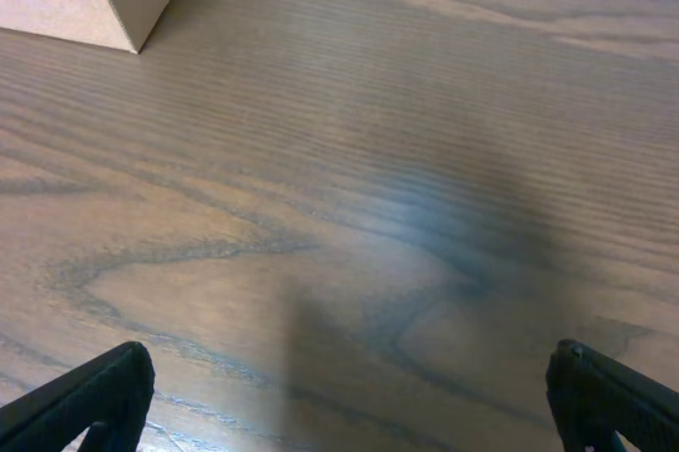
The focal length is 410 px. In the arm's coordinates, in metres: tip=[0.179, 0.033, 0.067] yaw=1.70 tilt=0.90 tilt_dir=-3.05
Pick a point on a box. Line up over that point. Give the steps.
Box: at (102, 23)
Going straight down, the gripper lands at: (337, 397)
Offset right in the image ≈ -0.132 m
Offset up in the image ≈ 0.186 m
Image right, in the arm's axes = (cos(yaw), sin(yaw)) = (cos(1.70), sin(1.70)) = (-0.129, 0.992)
Image up, in the arm's axes = (-sin(yaw), cos(yaw)) = (-0.992, -0.129)
Move = offset right × image right + offset up × image up = -0.132 × (-0.129, 0.992) + 0.186 × (-0.992, -0.129) = (-0.167, -0.155) m
Goal = tip + move = (0.179, 0.033) + (-0.167, -0.155) = (0.012, -0.122) m
Length of the move = √((-0.167)² + (-0.155)²) = 0.228 m
Already lined up (within 0.02 m)? 0.228 ≥ 0.02, so no
